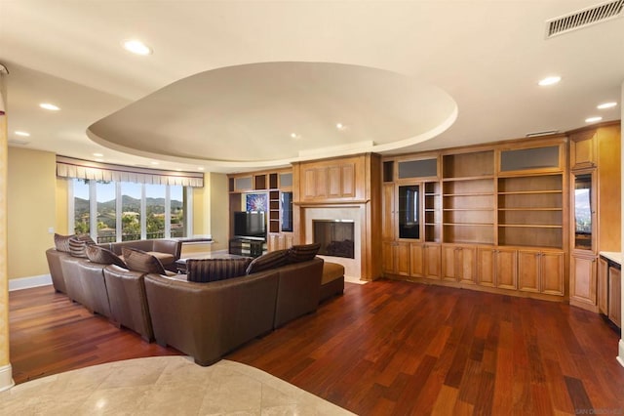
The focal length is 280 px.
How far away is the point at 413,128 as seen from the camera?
4.70 m

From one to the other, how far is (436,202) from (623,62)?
3449 mm

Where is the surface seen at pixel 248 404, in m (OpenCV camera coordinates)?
(-0.47, 1.46, 2.04)

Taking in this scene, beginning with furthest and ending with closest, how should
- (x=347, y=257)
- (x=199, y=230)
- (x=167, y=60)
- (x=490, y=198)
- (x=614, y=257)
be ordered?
1. (x=199, y=230)
2. (x=347, y=257)
3. (x=490, y=198)
4. (x=614, y=257)
5. (x=167, y=60)

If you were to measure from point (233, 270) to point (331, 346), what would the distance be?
1.31 m

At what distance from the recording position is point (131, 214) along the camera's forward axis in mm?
7250

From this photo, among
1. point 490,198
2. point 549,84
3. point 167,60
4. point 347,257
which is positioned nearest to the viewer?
point 167,60

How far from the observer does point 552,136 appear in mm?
4293

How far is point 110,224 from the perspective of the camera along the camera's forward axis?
684 centimetres

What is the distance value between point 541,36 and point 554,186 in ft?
12.5

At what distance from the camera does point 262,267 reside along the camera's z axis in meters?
3.16

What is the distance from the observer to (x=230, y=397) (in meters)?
2.12

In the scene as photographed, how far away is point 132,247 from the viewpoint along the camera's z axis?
610 centimetres

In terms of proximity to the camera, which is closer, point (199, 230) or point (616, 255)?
point (616, 255)

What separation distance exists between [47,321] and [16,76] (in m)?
2.99

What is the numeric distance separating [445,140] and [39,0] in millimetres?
4785

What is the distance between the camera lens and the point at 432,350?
9.30ft

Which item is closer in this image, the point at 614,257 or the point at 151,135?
the point at 614,257

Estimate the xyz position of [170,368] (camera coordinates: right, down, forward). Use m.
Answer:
(-1.30, 1.46, 2.51)

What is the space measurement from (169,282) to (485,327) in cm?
365

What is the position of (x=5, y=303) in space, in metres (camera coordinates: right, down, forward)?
(-2.59, 0.80, 2.32)

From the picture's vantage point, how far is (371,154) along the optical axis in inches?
218

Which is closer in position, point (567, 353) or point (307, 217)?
point (567, 353)
